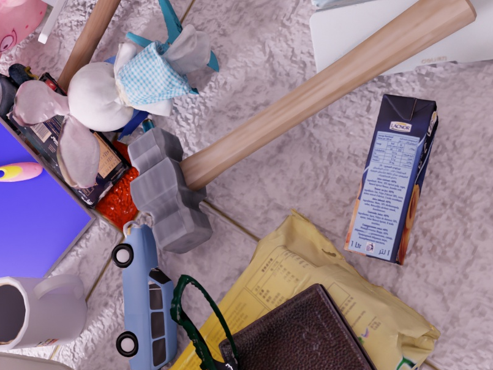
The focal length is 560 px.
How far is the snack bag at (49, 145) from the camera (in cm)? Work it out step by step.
Opposite edges: (40, 76), (127, 169)
True size ~ 14.7 cm
Size in the image = sqrt((127 - 40)**2 + (169 - 76)**2) = 127 px
Depth = focal length * true size / size in the image = 560 * 14.7 / 127 = 64.8 cm
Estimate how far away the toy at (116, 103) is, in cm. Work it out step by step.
Opposite edges: (60, 170), (205, 33)
True size ~ 20.9 cm
Size in the image = sqrt((205 - 60)**2 + (170 - 33)**2) = 199 px
Depth = focal length * true size / size in the image = 560 * 20.9 / 199 = 58.8 cm
